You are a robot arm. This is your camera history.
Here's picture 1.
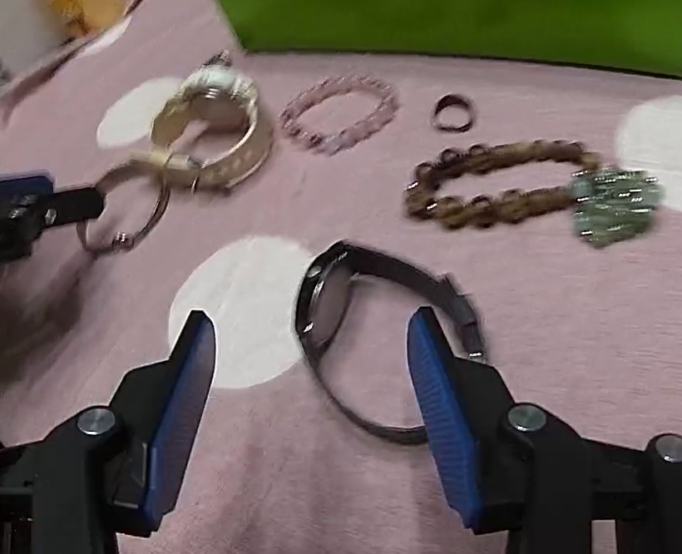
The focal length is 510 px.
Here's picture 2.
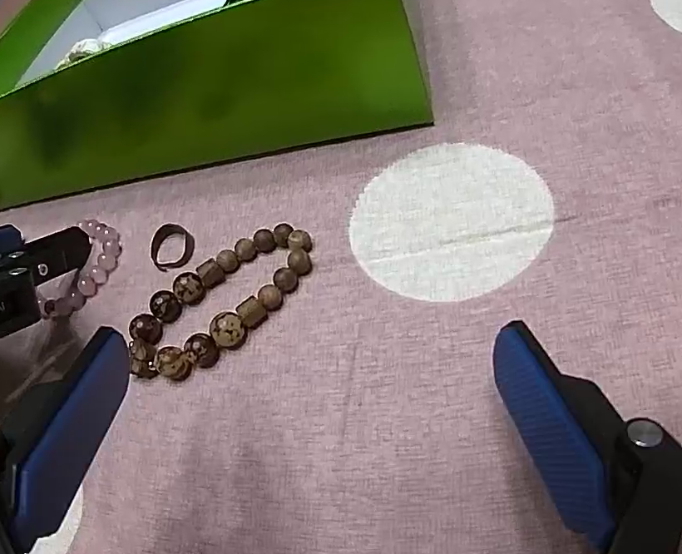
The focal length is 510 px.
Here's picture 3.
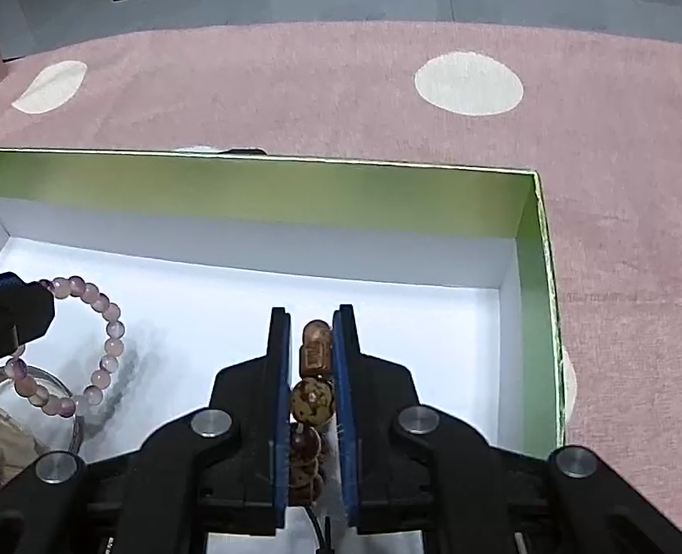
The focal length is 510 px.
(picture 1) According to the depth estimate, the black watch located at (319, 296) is 18.7 cm from the camera.
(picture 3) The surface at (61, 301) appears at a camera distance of 23.1 cm.
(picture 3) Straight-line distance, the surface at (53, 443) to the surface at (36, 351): 5.0 cm.
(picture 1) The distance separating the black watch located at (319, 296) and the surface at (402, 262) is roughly 3.3 cm.
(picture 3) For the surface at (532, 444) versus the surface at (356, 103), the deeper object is the surface at (356, 103).
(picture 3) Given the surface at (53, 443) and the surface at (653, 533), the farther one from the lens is the surface at (53, 443).
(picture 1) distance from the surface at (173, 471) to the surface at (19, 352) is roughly 20.0 cm
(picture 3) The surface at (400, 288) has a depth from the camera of 22.5 cm.
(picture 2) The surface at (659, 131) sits 16.3 cm from the camera.
